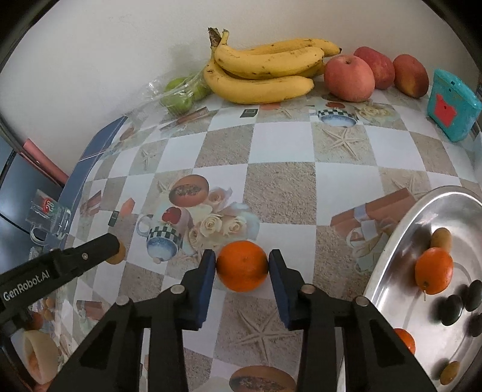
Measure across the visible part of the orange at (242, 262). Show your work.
Actual span: about 3.5 cm
Edge pixels: (242, 240), (242, 292)
Apparent span = 292 - 240 = 52 px
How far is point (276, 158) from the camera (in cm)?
17.4
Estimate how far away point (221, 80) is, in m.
0.22
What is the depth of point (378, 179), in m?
0.13
